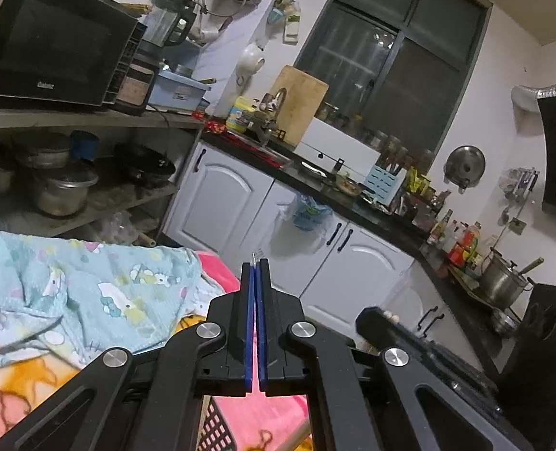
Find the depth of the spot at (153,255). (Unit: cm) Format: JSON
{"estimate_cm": 62.6}
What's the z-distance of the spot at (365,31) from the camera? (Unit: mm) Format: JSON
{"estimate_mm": 1714}
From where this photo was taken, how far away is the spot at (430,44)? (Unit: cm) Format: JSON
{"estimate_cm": 162.5}
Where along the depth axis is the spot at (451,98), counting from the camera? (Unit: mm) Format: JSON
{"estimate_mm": 1672}
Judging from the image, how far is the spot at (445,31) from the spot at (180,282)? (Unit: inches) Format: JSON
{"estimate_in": 91.7}
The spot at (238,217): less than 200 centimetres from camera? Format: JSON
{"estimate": true}
